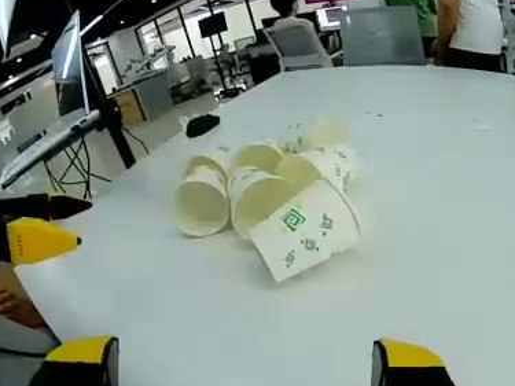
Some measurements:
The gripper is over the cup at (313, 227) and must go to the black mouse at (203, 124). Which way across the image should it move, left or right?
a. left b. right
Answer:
a. left
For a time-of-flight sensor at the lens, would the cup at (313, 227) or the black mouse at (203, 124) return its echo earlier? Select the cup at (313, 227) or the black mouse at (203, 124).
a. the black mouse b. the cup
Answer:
b. the cup
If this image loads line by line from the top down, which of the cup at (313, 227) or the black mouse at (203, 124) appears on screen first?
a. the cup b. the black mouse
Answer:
b. the black mouse
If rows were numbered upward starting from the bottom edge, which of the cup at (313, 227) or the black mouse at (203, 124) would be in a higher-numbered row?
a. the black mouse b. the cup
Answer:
a. the black mouse
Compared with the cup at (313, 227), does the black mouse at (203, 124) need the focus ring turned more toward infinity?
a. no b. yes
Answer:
b. yes
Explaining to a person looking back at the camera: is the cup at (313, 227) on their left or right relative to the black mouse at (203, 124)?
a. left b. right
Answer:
a. left
